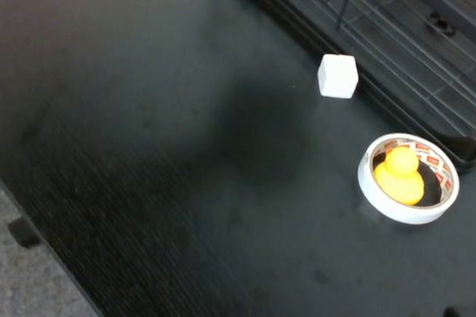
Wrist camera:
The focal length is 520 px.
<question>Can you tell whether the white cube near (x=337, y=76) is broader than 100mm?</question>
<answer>No</answer>
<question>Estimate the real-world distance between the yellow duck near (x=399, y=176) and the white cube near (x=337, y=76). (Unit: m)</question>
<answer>0.131</answer>
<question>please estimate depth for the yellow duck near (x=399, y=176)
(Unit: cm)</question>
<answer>49.7</answer>
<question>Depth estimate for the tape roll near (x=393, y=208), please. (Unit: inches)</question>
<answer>19.5</answer>
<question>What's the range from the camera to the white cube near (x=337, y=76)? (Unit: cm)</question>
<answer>55.1</answer>
